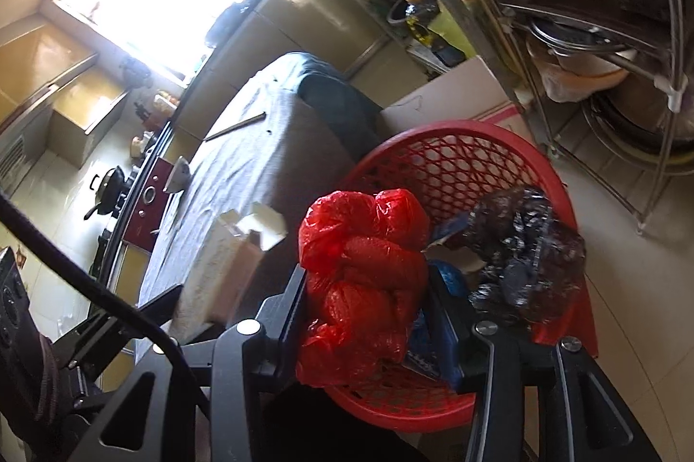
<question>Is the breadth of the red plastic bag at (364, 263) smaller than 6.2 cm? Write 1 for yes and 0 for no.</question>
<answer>1</answer>
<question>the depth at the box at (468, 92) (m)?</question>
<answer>About 0.41 m.</answer>
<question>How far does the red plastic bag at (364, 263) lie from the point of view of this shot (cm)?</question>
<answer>About 10 cm.</answer>
